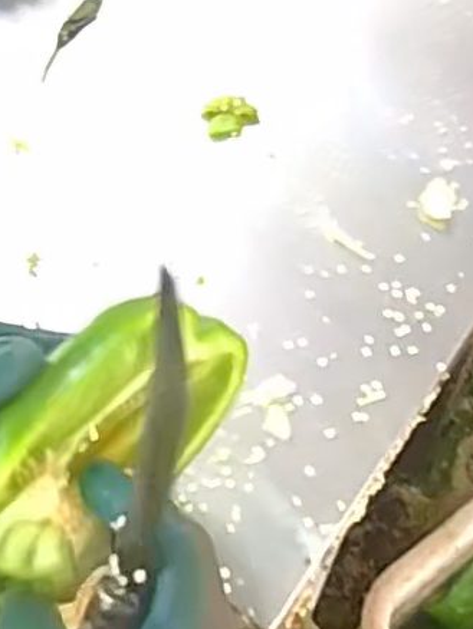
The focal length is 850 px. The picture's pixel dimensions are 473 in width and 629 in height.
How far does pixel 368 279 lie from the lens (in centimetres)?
53.2

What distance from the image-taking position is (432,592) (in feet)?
2.190

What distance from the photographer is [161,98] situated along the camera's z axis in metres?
0.607

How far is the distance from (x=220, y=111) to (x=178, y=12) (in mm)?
113

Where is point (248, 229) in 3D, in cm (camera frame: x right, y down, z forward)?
(0.7, -5.6, 55.0)

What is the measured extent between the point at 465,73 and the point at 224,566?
1.264 feet

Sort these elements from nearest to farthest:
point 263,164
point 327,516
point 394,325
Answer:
point 327,516 < point 394,325 < point 263,164

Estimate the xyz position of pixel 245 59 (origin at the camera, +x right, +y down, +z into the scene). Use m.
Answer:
(0.007, -0.191, 0.619)

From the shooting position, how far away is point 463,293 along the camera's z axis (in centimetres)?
52.7

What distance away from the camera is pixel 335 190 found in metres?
0.568

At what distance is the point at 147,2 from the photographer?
0.662m

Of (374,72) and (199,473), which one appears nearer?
(199,473)

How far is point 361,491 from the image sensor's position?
46.9cm

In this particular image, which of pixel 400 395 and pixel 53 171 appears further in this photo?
pixel 53 171

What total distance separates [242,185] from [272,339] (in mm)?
117

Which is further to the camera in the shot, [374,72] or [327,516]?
[374,72]

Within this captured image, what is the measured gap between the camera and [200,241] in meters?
0.546

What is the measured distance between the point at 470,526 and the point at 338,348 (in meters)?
0.145

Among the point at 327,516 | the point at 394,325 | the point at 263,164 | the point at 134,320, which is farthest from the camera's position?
the point at 263,164

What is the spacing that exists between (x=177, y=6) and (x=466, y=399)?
486 mm

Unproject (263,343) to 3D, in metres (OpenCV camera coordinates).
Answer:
(0.015, 0.016, 0.507)

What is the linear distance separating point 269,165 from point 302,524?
0.242 meters

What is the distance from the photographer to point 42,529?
0.323 metres
